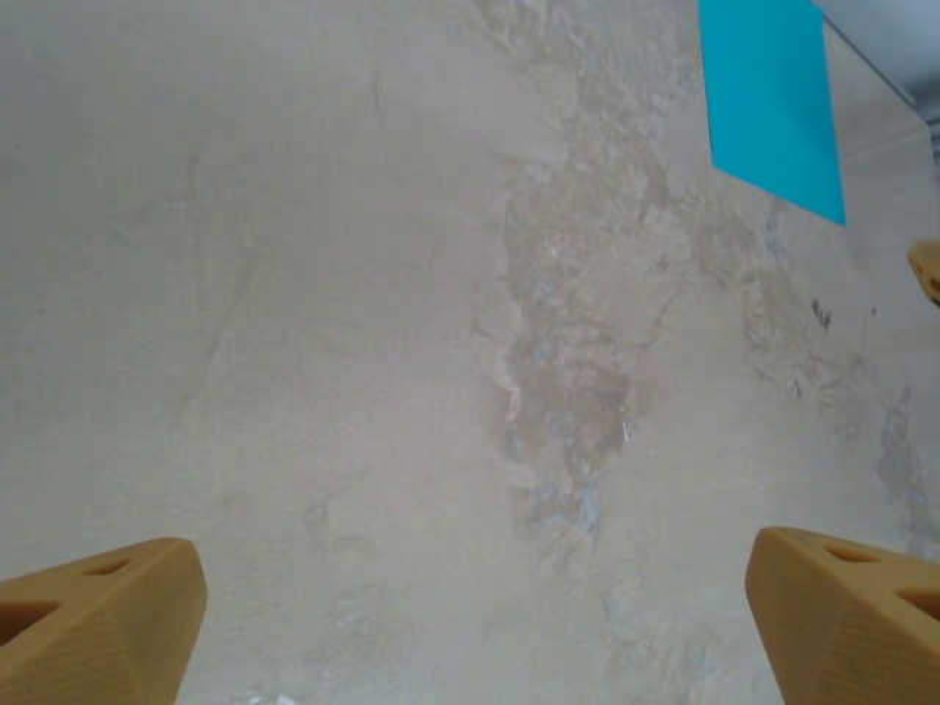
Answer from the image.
- For alignment with the blue paper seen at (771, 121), would you move the gripper left or right?
- right
- How far ahead along the tool axis is the blue paper from the TCP? In m, please.
- 0.368 metres
- What vertical jog, in the gripper's own frame, puts the fingertips in line with the blue paper? In m, please.
- up by 0.040 metres
